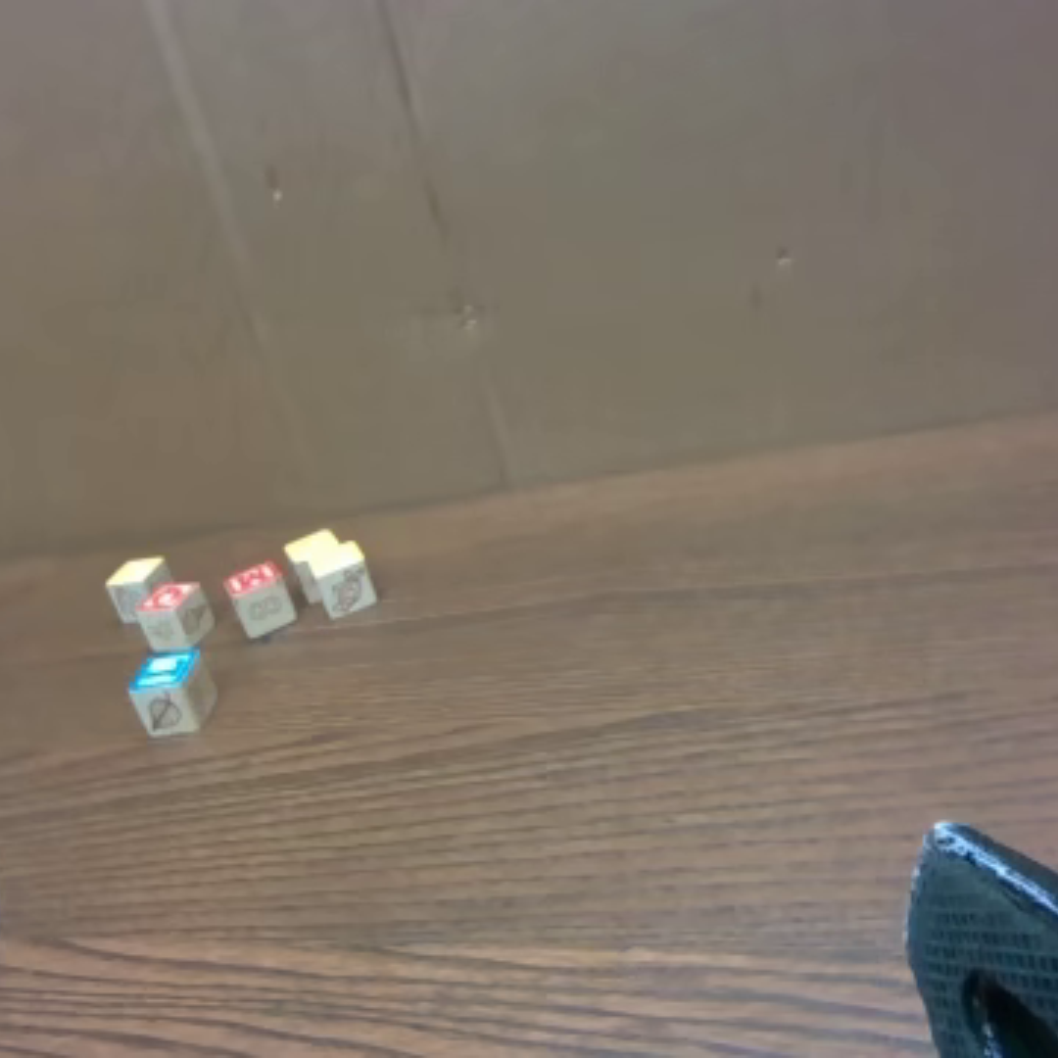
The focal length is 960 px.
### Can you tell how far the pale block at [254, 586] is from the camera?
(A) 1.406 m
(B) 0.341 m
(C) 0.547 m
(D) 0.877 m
C

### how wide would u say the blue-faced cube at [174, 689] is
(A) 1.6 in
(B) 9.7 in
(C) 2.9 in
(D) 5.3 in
A

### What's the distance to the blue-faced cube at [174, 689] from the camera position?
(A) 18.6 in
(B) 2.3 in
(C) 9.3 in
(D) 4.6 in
A

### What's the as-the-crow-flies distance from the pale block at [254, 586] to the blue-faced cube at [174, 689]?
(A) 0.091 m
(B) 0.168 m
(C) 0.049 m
A

